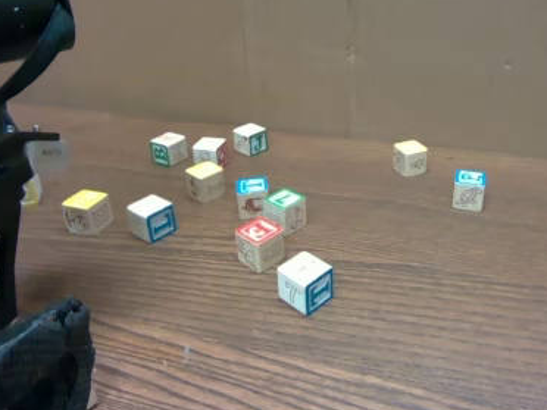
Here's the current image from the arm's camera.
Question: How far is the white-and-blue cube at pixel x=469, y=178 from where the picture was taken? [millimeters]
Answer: Roughly 477 millimeters from the viewpoint.

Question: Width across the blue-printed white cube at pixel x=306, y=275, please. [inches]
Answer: Close to 1.6 inches.

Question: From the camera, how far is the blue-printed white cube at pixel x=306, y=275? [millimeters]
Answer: I'd estimate 350 millimeters.

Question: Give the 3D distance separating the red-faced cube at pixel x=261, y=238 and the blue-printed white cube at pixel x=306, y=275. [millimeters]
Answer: Roughly 61 millimeters.

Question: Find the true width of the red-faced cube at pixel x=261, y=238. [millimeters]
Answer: Looks like 37 millimeters.

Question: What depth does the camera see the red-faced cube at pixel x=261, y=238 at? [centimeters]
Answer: About 39.2 centimeters.

